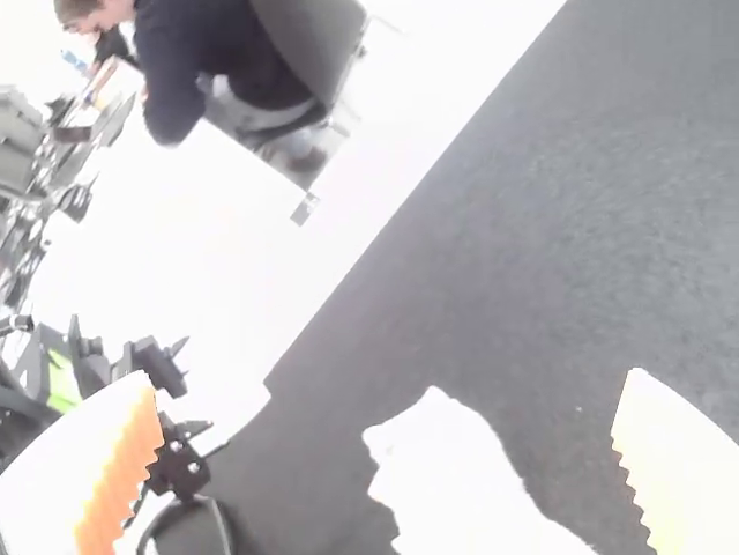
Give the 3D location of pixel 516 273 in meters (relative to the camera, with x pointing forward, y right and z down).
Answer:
(0.524, 0.115, -0.013)

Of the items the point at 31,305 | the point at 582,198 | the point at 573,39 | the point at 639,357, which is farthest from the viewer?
the point at 31,305

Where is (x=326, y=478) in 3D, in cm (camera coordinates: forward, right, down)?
(55.2, -4.6, 16.9)

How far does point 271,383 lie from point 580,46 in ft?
1.603

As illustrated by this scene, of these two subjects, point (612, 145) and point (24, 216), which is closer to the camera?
point (612, 145)

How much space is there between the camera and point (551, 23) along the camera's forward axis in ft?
2.132

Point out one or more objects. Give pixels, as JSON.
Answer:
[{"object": "towel", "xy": [456, 479]}]

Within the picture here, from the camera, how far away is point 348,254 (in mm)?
692

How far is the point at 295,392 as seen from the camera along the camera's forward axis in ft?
2.089

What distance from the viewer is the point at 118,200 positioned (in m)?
1.468

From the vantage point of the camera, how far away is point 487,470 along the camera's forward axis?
1.406 ft

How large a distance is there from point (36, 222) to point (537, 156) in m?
2.032

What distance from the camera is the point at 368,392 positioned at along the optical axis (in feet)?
1.870

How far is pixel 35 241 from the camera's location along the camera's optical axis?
1970 millimetres

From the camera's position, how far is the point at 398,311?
595 millimetres

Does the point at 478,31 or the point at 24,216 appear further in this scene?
the point at 24,216

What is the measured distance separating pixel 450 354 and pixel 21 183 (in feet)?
7.433

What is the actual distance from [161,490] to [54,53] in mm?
2453
